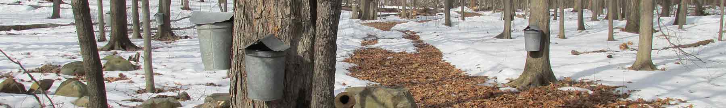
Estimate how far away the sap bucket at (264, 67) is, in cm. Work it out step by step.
Edge pixels: (271, 34), (261, 100)
Actual size ≈ 35.3 cm
Size in the image = √((271 − 261)² + (100 − 34)²) = 67 px
Focal length ≈ 510 px
Distance from the camera = focal length × actual size / size in the image = 510 × 35.3 / 67 = 268.7 cm
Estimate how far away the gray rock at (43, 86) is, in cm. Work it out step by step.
Edge pixels: (28, 90), (54, 80)
Actual size ≈ 34.7 cm
Size in the image = √((54 − 28)² + (90 − 80)²) = 28 px
Distance from the camera = focal length × actual size / size in the image = 510 × 34.7 / 28 = 632.0 cm
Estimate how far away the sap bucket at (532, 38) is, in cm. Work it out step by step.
Edge pixels: (532, 25), (532, 51)
Actual size ≈ 33.4 cm
Size in the image = 51 − 25 = 26 px
Distance from the camera = focal length × actual size / size in the image = 510 × 33.4 / 26 = 655.2 cm
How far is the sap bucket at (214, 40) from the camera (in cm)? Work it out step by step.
Edge pixels: (211, 11), (211, 70)
Actual size ≈ 35.5 cm
Size in the image = 70 − 11 = 59 px
Distance from the camera = focal length × actual size / size in the image = 510 × 35.5 / 59 = 306.9 cm
